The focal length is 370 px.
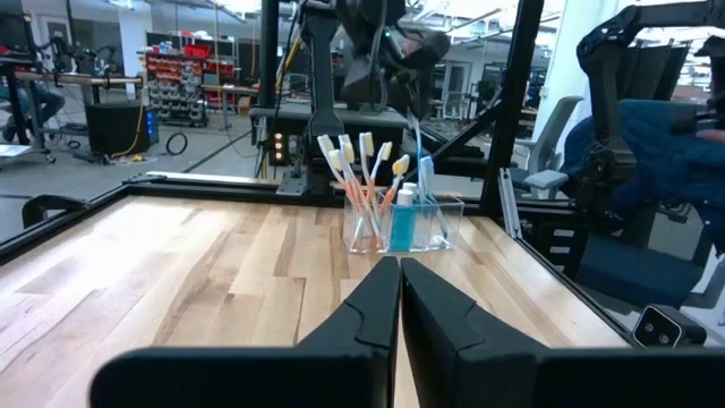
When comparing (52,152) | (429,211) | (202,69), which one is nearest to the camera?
(429,211)

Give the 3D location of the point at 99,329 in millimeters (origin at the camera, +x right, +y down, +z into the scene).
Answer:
(-226, 103, 307)

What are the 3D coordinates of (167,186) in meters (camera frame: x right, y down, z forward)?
(-0.329, -0.035, 0.604)

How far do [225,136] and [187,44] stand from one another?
3.040 ft

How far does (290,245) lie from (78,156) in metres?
3.427

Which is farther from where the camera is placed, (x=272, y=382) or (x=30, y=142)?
(x=30, y=142)

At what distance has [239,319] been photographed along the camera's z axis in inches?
13.08

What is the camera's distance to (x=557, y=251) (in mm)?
729

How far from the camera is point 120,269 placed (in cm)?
38.4

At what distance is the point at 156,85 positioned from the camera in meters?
3.582

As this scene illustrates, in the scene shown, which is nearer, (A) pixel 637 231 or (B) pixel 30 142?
(A) pixel 637 231

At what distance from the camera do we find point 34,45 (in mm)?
2965

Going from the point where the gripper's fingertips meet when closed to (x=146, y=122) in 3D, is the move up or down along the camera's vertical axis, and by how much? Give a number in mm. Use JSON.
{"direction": "up", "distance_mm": 791}

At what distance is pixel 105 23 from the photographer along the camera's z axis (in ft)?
11.349

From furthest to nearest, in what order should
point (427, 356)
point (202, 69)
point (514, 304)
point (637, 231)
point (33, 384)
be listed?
point (202, 69) > point (637, 231) > point (514, 304) > point (33, 384) > point (427, 356)

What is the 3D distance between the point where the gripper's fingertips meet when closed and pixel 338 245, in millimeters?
371

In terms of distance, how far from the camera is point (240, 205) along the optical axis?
1.875ft

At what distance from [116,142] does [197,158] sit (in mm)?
700

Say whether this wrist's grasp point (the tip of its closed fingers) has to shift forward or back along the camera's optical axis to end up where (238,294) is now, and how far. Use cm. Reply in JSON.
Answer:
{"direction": "forward", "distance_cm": 25.6}

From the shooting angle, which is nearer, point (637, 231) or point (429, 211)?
point (429, 211)

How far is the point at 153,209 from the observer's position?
523 mm

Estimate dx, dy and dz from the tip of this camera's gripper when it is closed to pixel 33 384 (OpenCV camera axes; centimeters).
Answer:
(-24.4, 10.6, 14.7)

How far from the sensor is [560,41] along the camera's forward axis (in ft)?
10.225

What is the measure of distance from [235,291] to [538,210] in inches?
23.01

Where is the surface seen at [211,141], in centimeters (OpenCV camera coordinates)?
(-153.6, -65.9, 363.3)

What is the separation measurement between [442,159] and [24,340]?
0.668m

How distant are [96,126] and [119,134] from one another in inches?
6.62
